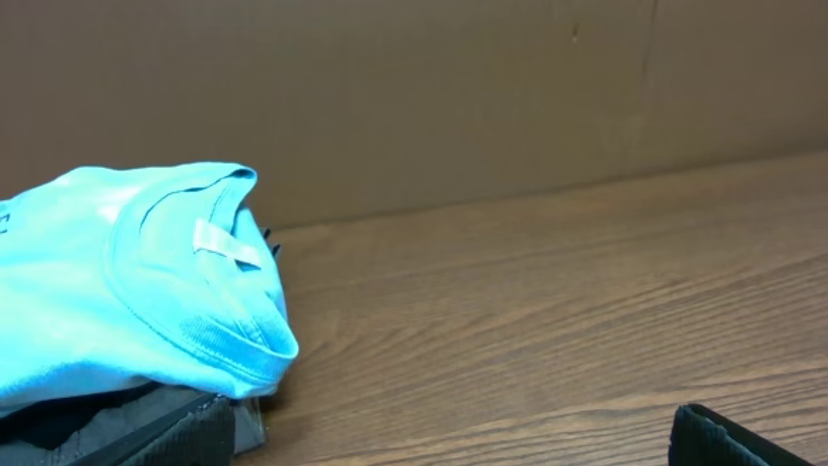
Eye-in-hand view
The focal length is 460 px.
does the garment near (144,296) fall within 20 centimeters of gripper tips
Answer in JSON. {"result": false}
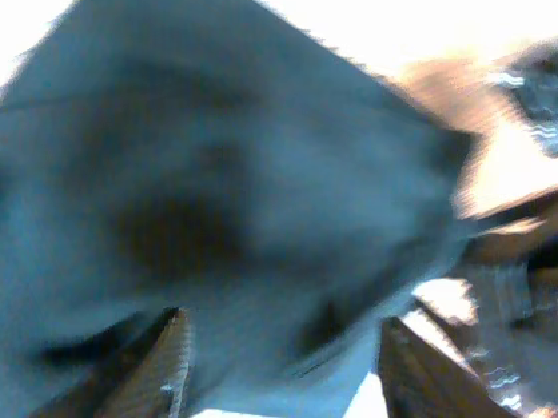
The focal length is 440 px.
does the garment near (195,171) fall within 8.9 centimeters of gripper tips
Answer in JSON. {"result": false}
